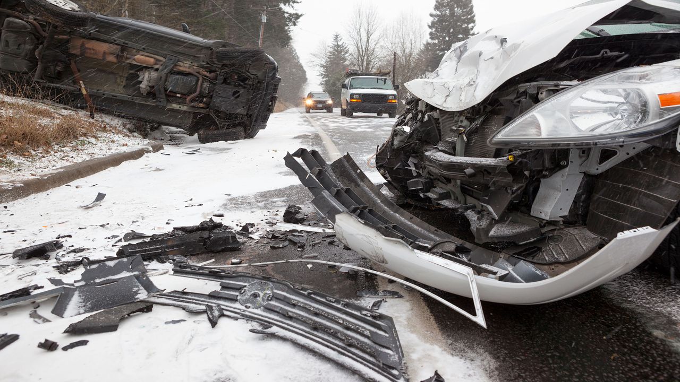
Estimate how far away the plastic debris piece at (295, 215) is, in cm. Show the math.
Edge pixels: (282, 217), (305, 217)
True span ~ 22.3 cm
Span in pixels = 305 - 282 = 23 px
Focal length ~ 390 px
Distance from the camera = focal length * true span / span in pixels = 390 * 22.3 / 23 = 378.1 cm
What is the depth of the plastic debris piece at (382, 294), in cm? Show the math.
Edge pixels: (356, 293), (402, 294)
True span ~ 27.5 cm
Span in pixels = sqrt((402 - 356)**2 + (294 - 293)**2) = 46 px
Distance from the camera = focal length * true span / span in pixels = 390 * 27.5 / 46 = 233.2 cm
